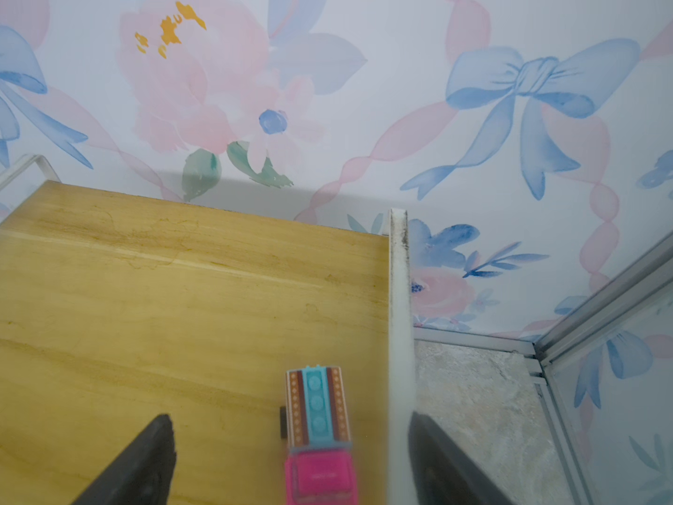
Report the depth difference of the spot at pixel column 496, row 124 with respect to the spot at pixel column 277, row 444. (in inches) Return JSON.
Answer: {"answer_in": 7.6}
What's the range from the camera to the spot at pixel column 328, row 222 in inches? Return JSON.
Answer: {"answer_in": 17.3}
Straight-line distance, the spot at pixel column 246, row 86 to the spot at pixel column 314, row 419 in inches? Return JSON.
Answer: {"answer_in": 11.8}
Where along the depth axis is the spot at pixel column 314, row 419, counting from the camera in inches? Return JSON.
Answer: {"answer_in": 5.0}
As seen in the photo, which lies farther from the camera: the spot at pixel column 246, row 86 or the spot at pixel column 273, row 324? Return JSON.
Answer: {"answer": "spot at pixel column 246, row 86"}
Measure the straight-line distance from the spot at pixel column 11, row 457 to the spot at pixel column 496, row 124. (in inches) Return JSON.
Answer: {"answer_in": 16.7}
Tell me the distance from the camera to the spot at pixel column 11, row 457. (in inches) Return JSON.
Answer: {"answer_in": 4.9}
